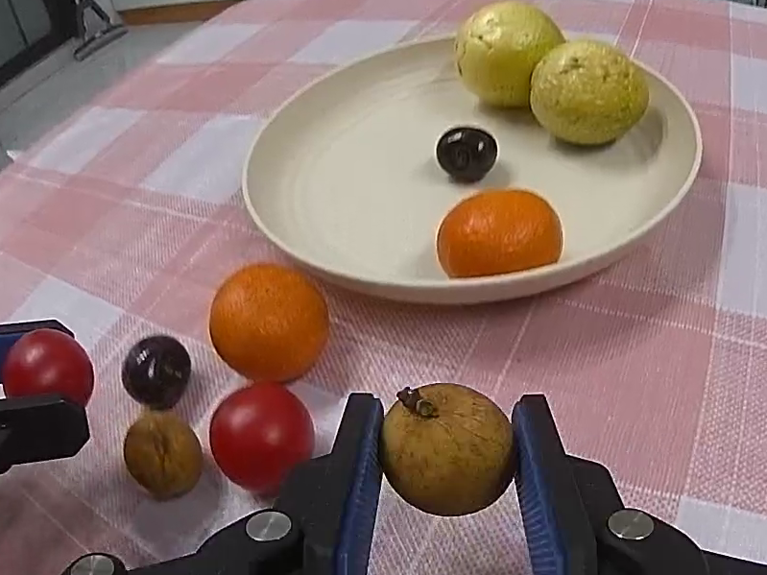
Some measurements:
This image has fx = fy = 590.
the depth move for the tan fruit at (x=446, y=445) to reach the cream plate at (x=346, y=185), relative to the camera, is farther
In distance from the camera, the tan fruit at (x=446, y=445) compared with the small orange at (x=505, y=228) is closer.
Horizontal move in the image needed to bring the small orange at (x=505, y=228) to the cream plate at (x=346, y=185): left.
